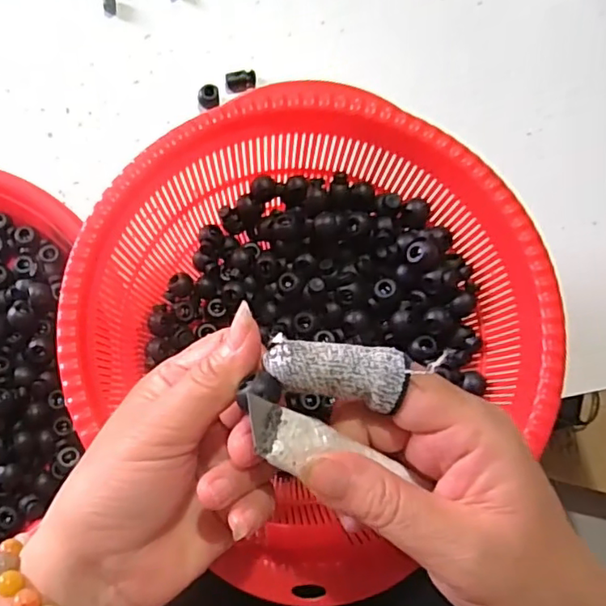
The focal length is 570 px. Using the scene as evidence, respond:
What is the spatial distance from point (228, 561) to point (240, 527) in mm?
68

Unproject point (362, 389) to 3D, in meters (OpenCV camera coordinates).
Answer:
(0.019, 0.030, 0.196)

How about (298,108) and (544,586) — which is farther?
(298,108)

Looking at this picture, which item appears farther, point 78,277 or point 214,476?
point 78,277

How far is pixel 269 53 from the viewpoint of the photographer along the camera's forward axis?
41.5 centimetres

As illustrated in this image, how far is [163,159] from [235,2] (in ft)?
0.615

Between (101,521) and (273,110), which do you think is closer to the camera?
(101,521)

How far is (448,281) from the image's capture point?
1.039ft

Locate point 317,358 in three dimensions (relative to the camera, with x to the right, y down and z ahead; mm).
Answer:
(3, 20, 193)

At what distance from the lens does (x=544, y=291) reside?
0.972 feet

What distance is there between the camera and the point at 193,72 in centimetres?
40.2

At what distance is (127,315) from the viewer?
32.2cm

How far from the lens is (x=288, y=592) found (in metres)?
0.241

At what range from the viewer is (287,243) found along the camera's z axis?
1.117 ft

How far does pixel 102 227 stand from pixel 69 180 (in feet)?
0.387

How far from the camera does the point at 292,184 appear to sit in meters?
0.342

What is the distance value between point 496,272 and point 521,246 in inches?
0.91

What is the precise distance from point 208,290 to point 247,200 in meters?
0.058

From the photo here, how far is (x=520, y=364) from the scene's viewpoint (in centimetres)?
29.9

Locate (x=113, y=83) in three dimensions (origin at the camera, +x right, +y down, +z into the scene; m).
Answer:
(-0.134, -0.149, 0.396)

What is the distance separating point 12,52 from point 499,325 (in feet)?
1.199

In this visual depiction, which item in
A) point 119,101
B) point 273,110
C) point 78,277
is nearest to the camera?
point 78,277

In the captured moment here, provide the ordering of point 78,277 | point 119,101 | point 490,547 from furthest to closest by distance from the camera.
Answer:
point 119,101
point 78,277
point 490,547
